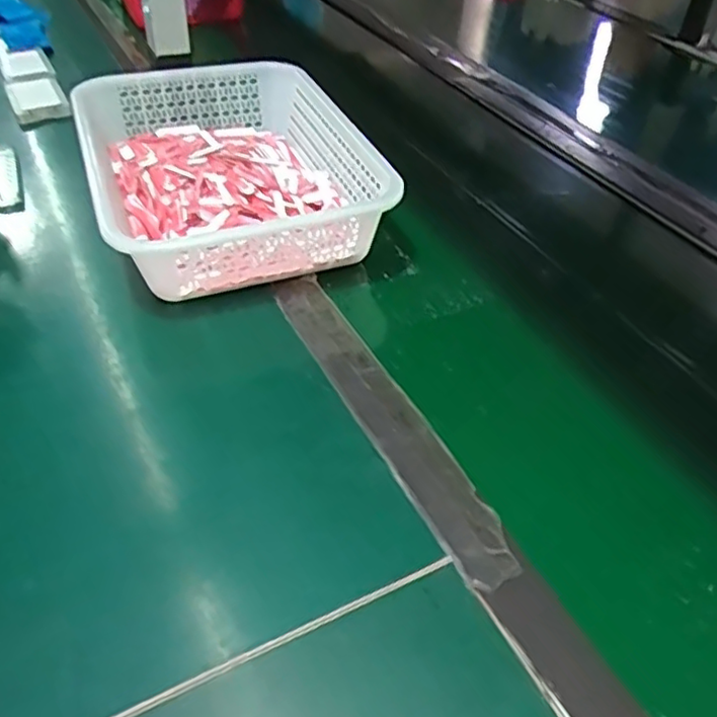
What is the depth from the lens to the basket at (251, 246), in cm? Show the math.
Edge pixels: (87, 184), (405, 184)
Actual size across the line of sight ≈ 33.5 cm
Size in pixels = 405 − 87 = 318 px
Focal length ≈ 660 px
Depth = focal length × actual size / size in pixels = 660 × 33.5 / 318 = 69.5 cm
